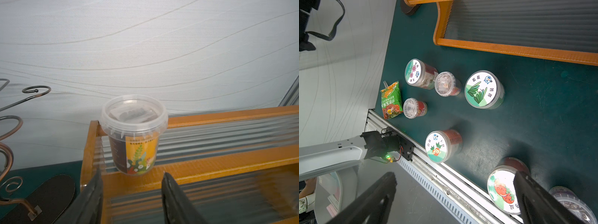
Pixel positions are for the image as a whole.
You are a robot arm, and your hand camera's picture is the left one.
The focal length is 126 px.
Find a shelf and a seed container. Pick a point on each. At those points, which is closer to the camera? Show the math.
Shelf: at (227, 164), depth: about 15.0 cm
Seed container: at (134, 135), depth: about 11.1 cm
Comparison: 11.1 < 15.0
Closer: seed container
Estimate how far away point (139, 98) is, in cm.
15.0
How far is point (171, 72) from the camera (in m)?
0.397
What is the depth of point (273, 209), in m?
0.360
